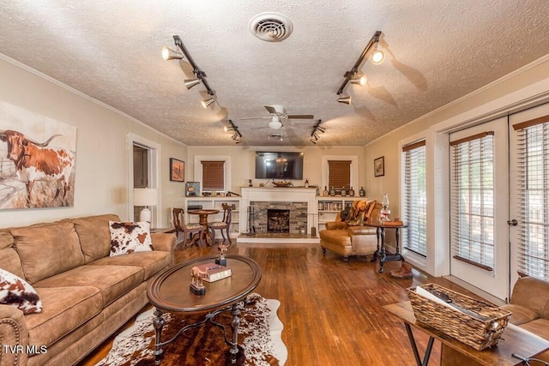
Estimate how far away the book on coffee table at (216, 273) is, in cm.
211.1
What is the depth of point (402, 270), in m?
3.531
